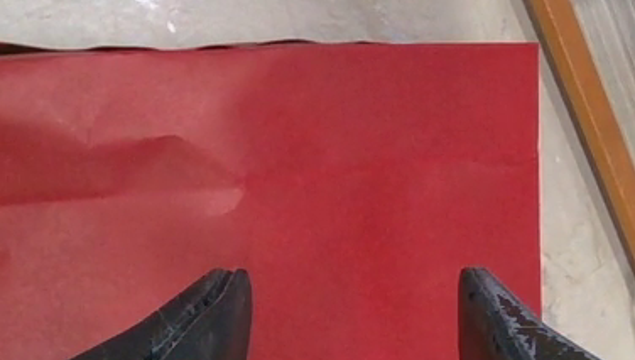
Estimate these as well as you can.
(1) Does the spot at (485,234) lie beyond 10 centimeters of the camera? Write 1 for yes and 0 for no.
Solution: 1
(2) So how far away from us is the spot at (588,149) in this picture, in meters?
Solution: 0.395 meters.
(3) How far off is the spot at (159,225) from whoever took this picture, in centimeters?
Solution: 22.1 centimeters.
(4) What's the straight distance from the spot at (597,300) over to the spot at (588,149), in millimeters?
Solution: 87 millimeters.
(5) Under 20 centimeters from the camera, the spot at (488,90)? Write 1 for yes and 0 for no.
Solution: 0
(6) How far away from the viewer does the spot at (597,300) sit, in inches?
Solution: 16.0 inches.
